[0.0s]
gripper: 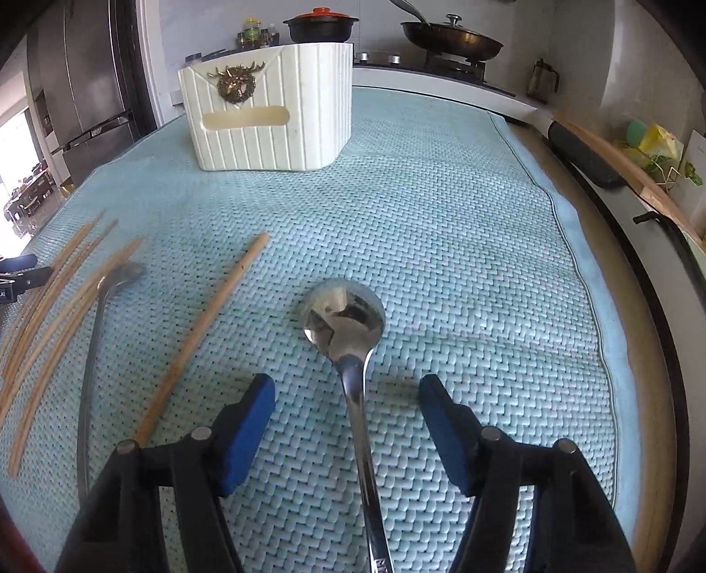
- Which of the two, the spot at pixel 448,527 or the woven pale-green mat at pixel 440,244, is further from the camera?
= woven pale-green mat at pixel 440,244
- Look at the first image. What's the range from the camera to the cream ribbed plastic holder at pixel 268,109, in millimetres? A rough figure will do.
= 198
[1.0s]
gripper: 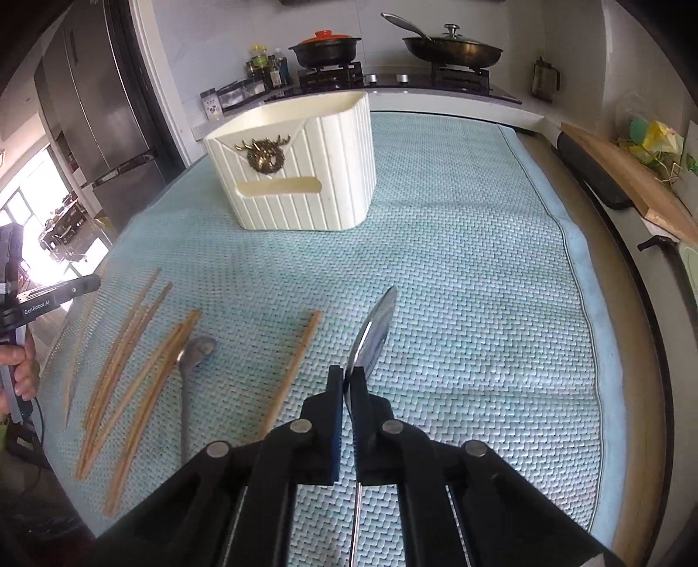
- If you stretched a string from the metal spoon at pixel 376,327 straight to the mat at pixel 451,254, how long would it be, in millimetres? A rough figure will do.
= 141
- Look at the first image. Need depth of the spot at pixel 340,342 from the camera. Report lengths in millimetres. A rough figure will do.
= 129
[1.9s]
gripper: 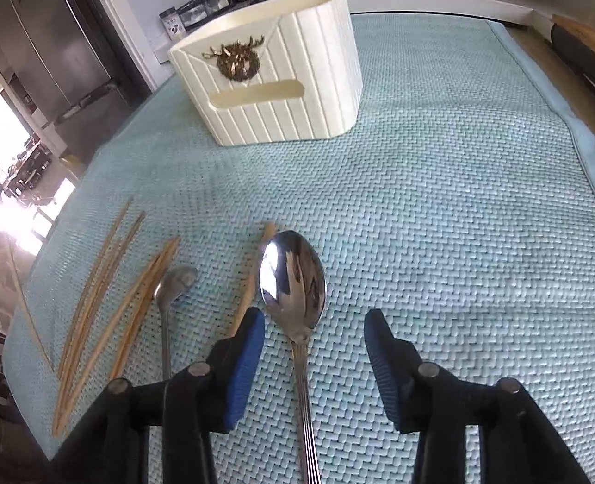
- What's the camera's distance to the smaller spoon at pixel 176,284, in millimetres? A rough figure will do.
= 205
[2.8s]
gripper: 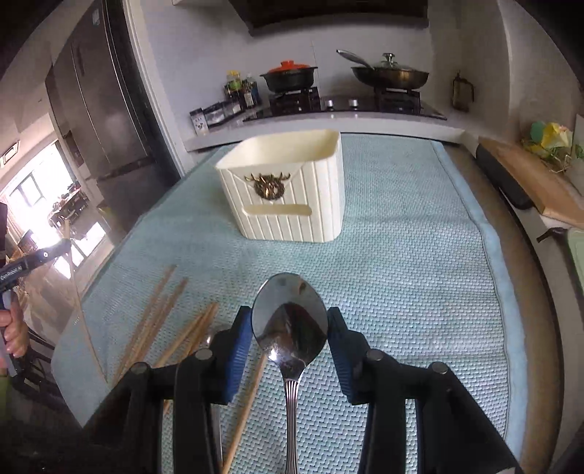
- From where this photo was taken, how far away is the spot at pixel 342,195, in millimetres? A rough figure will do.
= 313
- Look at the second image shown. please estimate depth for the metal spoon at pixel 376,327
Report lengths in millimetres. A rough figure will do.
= 139
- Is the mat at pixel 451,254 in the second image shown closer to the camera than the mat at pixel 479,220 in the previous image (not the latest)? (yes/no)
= No.
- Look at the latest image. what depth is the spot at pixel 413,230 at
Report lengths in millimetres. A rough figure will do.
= 291
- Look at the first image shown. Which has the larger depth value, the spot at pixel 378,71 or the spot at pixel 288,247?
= spot at pixel 378,71
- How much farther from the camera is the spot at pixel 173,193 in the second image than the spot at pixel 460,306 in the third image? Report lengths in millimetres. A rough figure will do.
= 301
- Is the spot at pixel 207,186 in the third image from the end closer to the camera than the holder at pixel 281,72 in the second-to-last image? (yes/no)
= No.
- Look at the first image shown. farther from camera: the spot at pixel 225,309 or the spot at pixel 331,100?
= spot at pixel 331,100
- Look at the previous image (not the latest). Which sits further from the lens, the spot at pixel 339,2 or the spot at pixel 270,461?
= spot at pixel 339,2
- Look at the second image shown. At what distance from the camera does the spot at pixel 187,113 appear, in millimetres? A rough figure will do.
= 604
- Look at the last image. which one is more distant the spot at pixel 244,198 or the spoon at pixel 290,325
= spot at pixel 244,198
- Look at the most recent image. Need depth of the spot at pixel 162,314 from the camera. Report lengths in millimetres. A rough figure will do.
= 277
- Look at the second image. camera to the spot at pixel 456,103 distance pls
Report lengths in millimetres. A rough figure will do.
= 451
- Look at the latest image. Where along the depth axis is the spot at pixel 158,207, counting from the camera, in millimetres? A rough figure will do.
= 518
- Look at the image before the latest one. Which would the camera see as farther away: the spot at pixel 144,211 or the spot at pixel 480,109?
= spot at pixel 144,211
